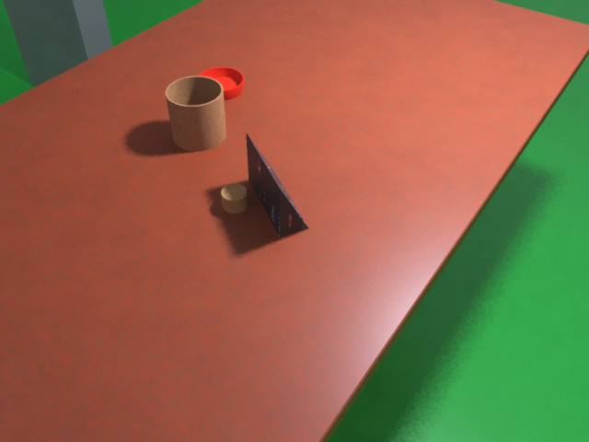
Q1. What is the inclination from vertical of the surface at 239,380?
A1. 90°

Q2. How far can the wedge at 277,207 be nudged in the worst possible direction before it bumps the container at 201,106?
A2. 100 millimetres

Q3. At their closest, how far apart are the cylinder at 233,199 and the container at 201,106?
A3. 122 millimetres

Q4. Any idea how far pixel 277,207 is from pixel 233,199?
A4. 79 millimetres

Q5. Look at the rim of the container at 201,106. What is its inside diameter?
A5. 84 millimetres

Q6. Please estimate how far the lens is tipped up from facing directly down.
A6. 46°

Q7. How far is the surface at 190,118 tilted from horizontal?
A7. 90°

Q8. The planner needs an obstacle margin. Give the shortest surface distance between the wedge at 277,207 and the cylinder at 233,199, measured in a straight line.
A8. 18 millimetres

